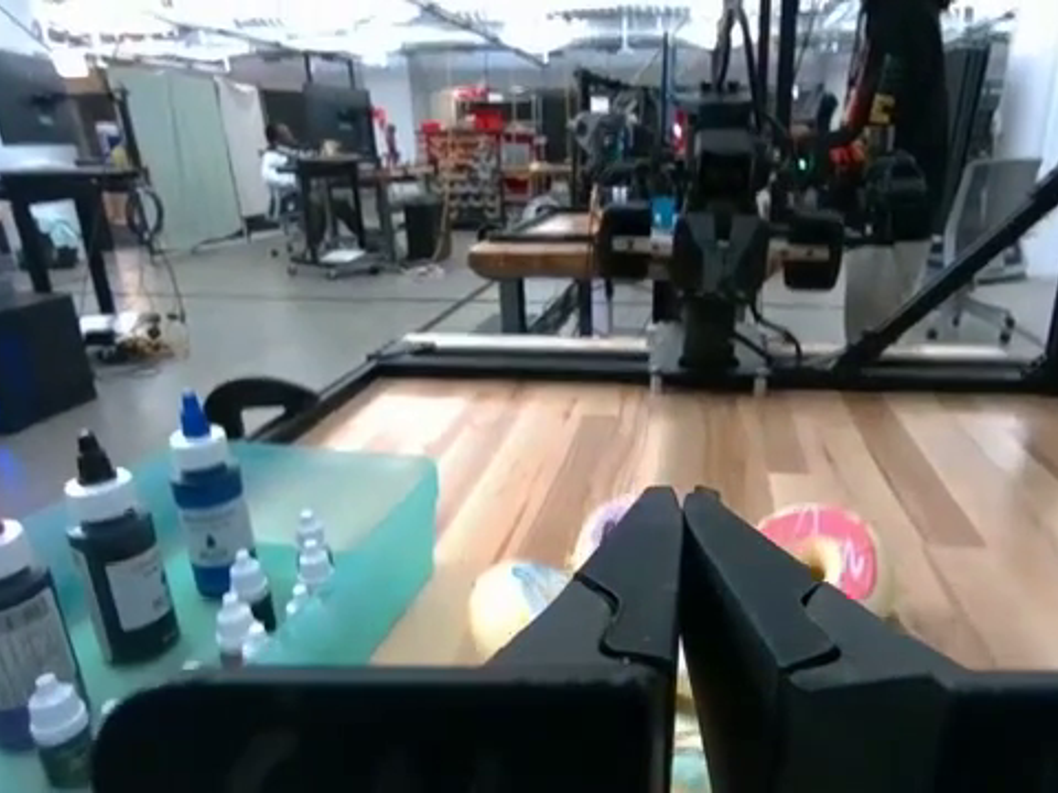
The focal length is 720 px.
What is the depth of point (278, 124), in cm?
472.3
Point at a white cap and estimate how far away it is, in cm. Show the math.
Location: (56, 703)
Edge pixels: (58, 681), (58, 745)
Size in the image = 745 − 681 = 64 px
Actual size ≈ 2.4 cm
Depth = focal length × actual size / size in the image = 720 × 2.4 / 64 = 27.0 cm
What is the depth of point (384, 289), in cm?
434.6
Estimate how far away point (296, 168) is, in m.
4.745
